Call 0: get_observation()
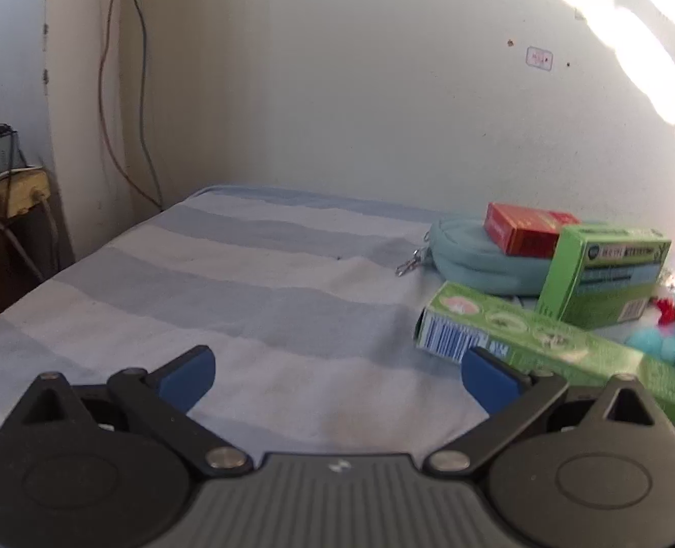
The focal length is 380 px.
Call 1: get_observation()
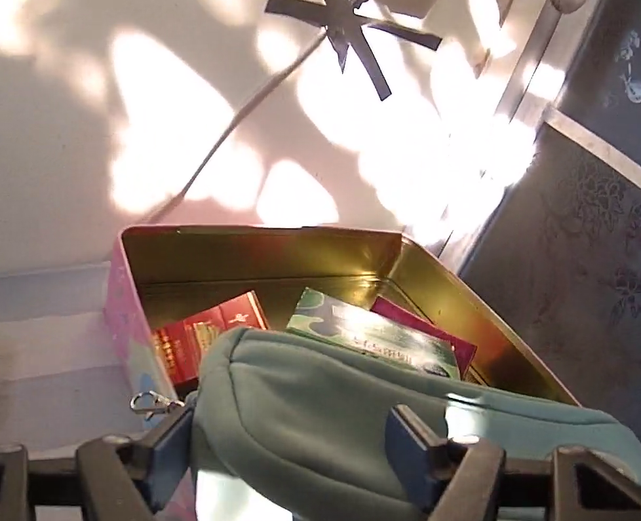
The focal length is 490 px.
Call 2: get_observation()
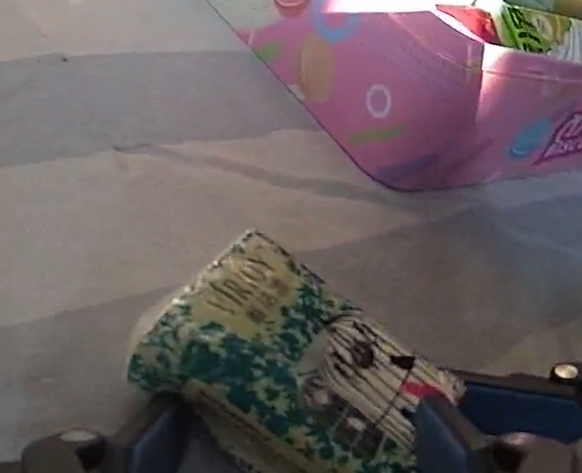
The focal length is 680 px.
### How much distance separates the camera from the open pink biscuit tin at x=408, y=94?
250mm

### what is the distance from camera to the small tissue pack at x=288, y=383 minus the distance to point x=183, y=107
-115mm

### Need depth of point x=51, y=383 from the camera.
156mm

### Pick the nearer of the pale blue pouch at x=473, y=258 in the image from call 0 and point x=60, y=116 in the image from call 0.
the pale blue pouch at x=473, y=258 in the image from call 0

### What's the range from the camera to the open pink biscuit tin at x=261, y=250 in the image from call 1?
436mm

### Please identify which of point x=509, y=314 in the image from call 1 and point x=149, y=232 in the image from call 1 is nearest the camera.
point x=149, y=232 in the image from call 1

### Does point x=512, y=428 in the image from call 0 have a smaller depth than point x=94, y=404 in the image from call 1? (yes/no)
yes

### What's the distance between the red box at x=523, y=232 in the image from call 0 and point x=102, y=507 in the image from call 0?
305mm

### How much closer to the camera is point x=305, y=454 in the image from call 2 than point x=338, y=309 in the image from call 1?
208mm

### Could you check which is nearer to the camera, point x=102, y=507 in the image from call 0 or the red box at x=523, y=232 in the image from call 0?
point x=102, y=507 in the image from call 0

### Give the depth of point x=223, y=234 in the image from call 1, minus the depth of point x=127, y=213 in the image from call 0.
-133mm

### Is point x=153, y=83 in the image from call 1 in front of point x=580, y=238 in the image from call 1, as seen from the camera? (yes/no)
yes

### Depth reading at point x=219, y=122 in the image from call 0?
475mm

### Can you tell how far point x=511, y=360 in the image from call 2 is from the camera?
228mm

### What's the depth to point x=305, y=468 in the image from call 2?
145mm

